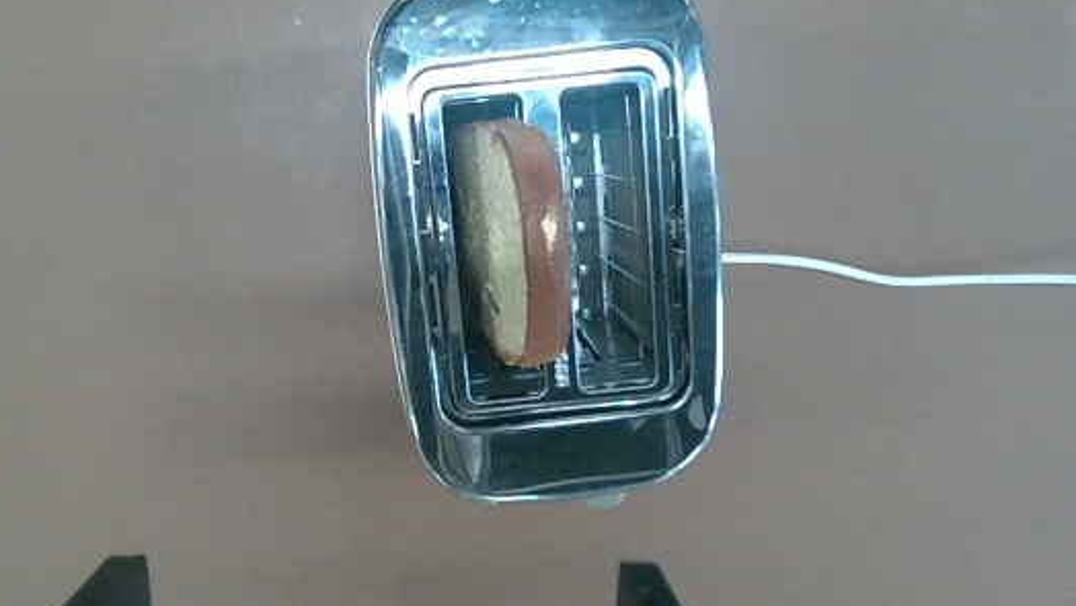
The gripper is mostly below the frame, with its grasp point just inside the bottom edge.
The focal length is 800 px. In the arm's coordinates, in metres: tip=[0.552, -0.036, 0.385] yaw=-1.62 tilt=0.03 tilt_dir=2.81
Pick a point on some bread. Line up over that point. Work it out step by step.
Bread: at (506, 175)
Where the gripper would land: (420, 354)
Error right in the image ≈ 0.036 m
Error up in the image ≈ 0.083 m
Image right, in the arm's axes = (cos(yaw), sin(yaw)) = (cos(-1.62), sin(-1.62)) = (-0.049, -0.999)
Image up, in the arm's axes = (-sin(yaw), cos(yaw)) = (0.999, -0.049)
Move = error right * image right + error up * image up = 0.036 * (-0.049, -0.999) + 0.083 * (0.999, -0.049) = (0.081, -0.040) m
New position = tip + move = (0.552, -0.036) + (0.081, -0.040) = (0.633, -0.076) m
Distance to move = sqrt(0.081^2 + (-0.040)^2) = 0.090 m
Lined up before the move (within 0.02 m)? 0.090 >= 0.02, so no
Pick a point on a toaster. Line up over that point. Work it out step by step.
Toaster: at (573, 46)
Where the gripper would land: (420, 354)
Error right in the image ≈ 0.068 m
Error up in the image ≈ 0.138 m
Image right, in the arm's axes = (cos(yaw), sin(yaw)) = (cos(-1.62), sin(-1.62)) = (-0.049, -0.999)
Image up, in the arm's axes = (-sin(yaw), cos(yaw)) = (0.999, -0.049)
Move = error right * image right + error up * image up = 0.068 * (-0.049, -0.999) + 0.138 * (0.999, -0.049) = (0.135, -0.075) m
New position = tip + move = (0.552, -0.036) + (0.135, -0.075) = (0.687, -0.111) m
Distance to move = sqrt(0.135^2 + (-0.075)^2) = 0.154 m
Lined up before the move (within 0.02 m)? 0.154 >= 0.02, so no
